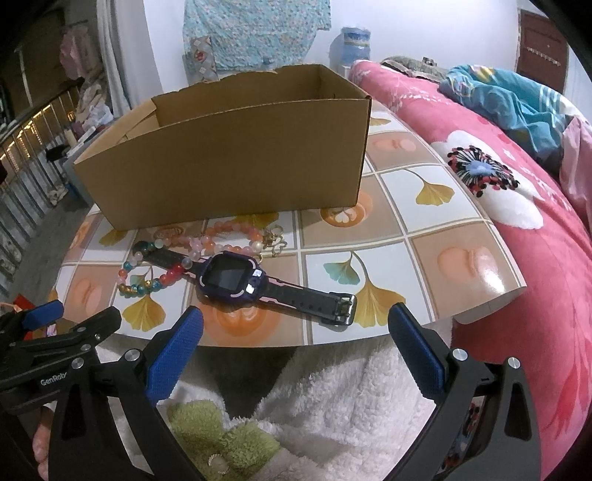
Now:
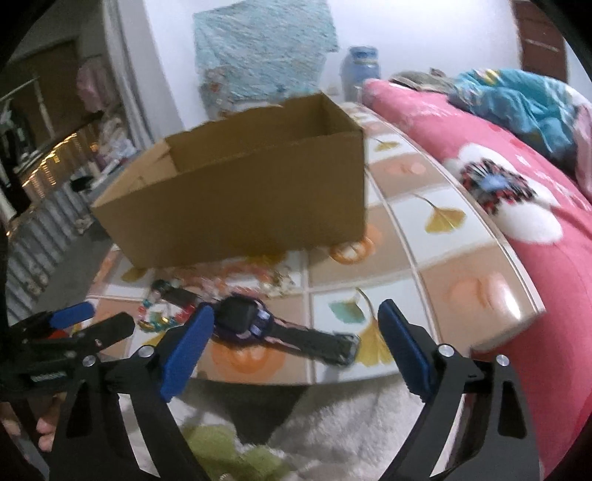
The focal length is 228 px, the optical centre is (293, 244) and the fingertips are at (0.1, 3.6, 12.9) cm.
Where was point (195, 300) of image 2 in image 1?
[181, 260]
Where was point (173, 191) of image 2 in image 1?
[159, 146]
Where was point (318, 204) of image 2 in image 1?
[317, 165]
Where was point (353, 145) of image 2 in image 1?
[360, 110]
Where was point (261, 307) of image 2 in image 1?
[255, 266]
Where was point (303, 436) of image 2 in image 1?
[292, 404]
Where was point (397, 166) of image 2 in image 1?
[388, 141]
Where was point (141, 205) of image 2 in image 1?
[124, 161]
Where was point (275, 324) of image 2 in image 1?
[270, 283]
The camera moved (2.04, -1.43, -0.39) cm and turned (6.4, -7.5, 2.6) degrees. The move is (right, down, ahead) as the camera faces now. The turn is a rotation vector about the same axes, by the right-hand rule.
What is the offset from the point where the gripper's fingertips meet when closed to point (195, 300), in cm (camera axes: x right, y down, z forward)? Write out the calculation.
Same point in image 1: (181, 260)
Lens distortion: small
Corrected for the turn = (181, 260) rotated by (-6.4, 7.5, -2.6) degrees = (216, 289)
Disparity in x = 216 − 195 = 21 px
Pixels from centre = 216 − 293 = -77 px
Depth = (focal length × move right − pixels from centre × move ahead) ÷ disparity = (228 × 2.04 − (-77) × (-0.39)) ÷ 21 = (465.12 − 30.03) ÷ 21 = 435.09 ÷ 21 = 20.7 cm
Right of the camera ≈ -9.8 cm
Down from the camera ≈ 5.5 cm
From the fingertips = (right, down, depth) − fingertips = (-9.8, 5.5, 20.7) − (0.1, 3.6, 12.9) = (-9.9, 1.9, 7.8) cm
Between the fingers? no
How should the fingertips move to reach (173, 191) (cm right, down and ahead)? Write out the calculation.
Same point in image 1: (159, 146)
Lens distortion: too large to triangulate
Estimated depth ≈ 17.4 cm
Right of the camera ≈ -10.4 cm
Down from the camera ≈ -4.6 cm
From the fingertips = (right, down, depth) − fingertips = (-10.4, -4.6, 17.4) − (0.1, 3.6, 12.9) = (-10.5, -8.2, 4.5) cm
Between the fingers? no
